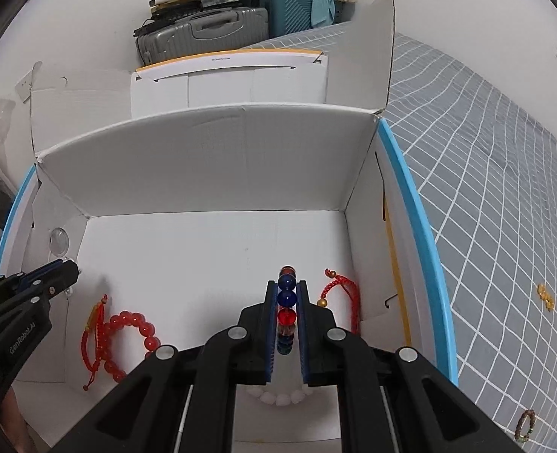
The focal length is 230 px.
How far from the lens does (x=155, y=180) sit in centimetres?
19.2

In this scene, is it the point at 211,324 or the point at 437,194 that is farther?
the point at 437,194

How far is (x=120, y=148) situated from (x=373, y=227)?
0.21 metres

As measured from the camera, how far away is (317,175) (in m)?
0.19

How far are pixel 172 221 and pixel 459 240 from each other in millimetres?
338

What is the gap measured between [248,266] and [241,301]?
33 mm

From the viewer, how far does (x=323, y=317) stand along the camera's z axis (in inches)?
3.35

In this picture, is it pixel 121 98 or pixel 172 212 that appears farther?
pixel 121 98

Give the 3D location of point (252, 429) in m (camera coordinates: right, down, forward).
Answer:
(-0.024, 0.165, 0.134)

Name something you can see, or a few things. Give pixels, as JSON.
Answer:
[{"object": "pale pink bead bracelet", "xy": [279, 397]}, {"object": "multicoloured bead bracelet", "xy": [287, 307]}, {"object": "bed", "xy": [490, 212]}]

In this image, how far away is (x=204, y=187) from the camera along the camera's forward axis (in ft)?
0.67

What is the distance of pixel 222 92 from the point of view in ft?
1.06

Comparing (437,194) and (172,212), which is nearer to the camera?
(172,212)

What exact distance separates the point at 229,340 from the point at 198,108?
0.14 m

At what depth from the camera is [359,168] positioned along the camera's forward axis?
0.18 m

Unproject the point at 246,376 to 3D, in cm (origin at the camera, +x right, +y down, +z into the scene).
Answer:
(-1.0, 4.6, 6.0)

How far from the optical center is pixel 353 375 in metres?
0.05

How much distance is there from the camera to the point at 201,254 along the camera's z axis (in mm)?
215
